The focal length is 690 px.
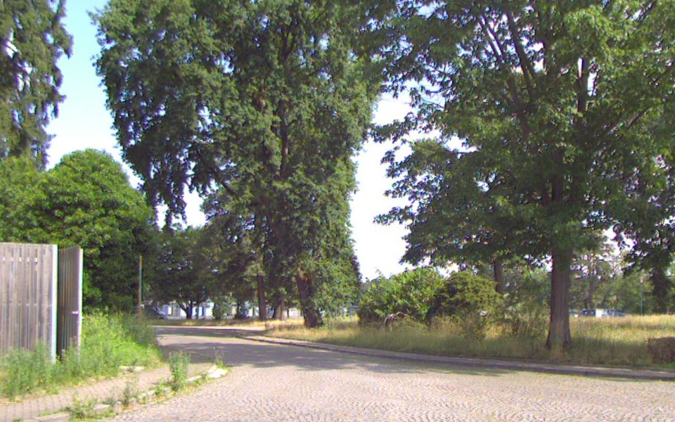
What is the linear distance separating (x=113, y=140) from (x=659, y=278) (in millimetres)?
39263

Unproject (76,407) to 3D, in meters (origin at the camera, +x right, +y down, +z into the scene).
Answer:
(-3.96, 2.87, 10.22)

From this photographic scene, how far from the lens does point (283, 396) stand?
11803 millimetres

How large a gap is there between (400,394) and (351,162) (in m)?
31.4

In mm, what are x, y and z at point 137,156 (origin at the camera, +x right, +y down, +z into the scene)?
(-12866, -3292, 45043)

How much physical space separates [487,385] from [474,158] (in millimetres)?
9878

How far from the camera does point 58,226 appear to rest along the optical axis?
23.8 m

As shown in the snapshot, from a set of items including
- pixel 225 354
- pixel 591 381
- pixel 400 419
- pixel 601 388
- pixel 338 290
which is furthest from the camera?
pixel 338 290

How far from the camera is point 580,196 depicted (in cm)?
2097

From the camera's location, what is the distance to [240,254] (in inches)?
2558

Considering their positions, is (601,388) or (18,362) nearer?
(18,362)

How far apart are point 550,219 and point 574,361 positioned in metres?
3.99

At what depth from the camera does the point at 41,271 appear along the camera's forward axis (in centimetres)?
1421

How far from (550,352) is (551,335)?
0.53m

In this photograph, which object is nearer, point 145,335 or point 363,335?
point 145,335

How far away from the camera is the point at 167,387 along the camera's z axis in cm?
1345

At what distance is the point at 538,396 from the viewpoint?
11959mm

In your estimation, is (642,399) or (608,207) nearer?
(642,399)

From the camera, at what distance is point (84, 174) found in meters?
24.4

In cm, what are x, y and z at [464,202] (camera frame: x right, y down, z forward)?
(438, -27, 2423)

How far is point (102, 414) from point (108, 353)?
4.81 m

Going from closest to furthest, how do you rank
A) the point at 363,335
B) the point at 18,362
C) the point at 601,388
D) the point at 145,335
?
1. the point at 18,362
2. the point at 601,388
3. the point at 145,335
4. the point at 363,335

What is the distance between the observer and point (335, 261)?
43.7 m
